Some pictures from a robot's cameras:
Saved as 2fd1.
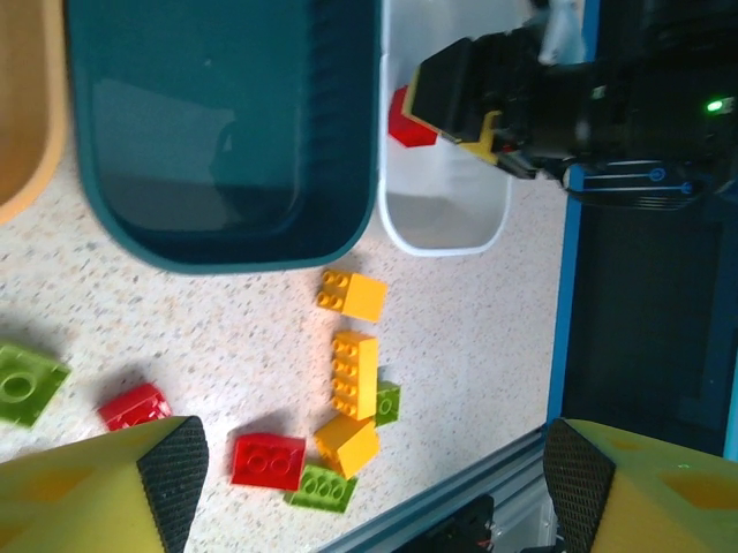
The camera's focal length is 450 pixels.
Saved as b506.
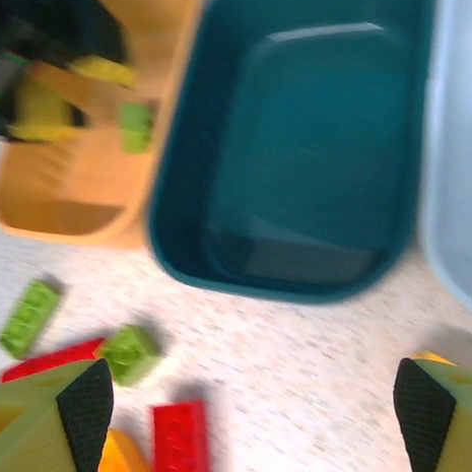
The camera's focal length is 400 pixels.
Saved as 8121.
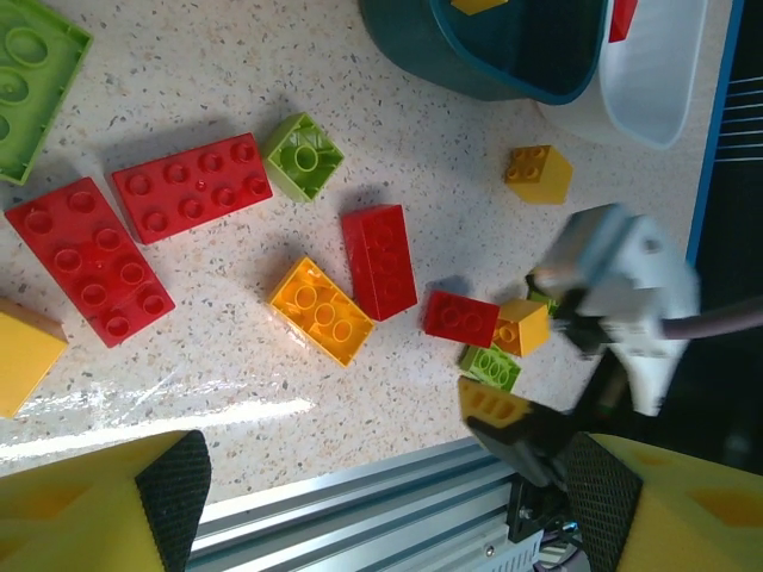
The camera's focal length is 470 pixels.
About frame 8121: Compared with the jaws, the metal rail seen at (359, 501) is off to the left.
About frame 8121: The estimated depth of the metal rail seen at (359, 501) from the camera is 0.33 meters.
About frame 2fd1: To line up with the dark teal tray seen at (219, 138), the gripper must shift left.
